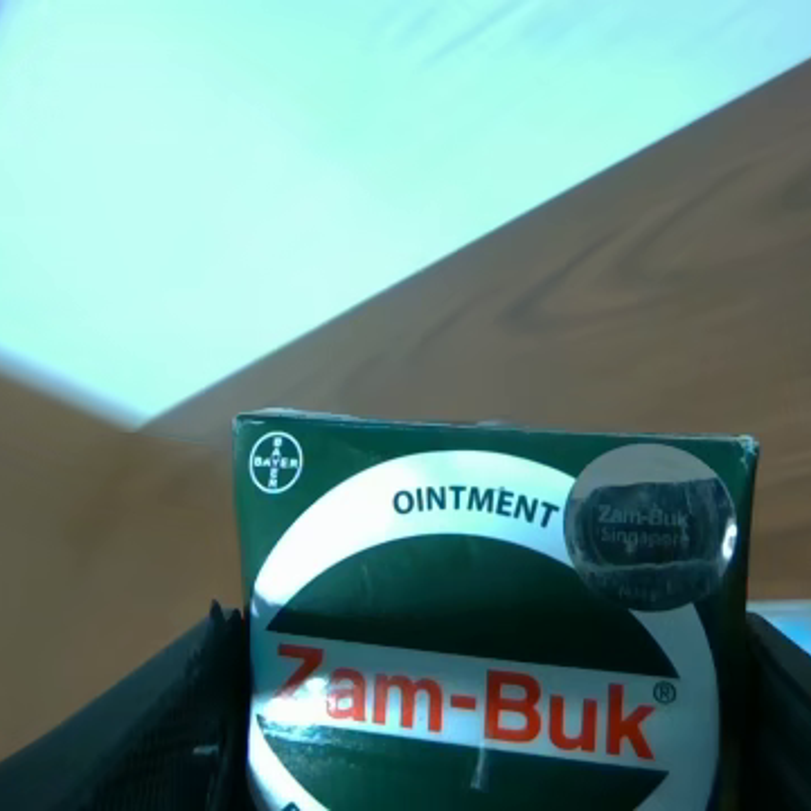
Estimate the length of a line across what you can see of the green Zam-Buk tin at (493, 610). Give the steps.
Physical span ~ 5.5 cm
Opposite edges: (248, 610), (742, 610)
Span in the image = 742 - 248 = 494 px
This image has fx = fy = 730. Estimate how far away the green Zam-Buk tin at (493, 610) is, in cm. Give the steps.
Distance = focal length * physical span / span in the image = 730 * 5.5 / 494 = 8.1 cm
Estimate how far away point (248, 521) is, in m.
0.086
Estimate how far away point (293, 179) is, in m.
0.568
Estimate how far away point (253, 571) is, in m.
0.086
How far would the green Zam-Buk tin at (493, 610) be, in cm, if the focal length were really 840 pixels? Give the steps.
Distance = focal length * physical span / span in the image = 840 * 5.5 / 494 = 9.4 cm
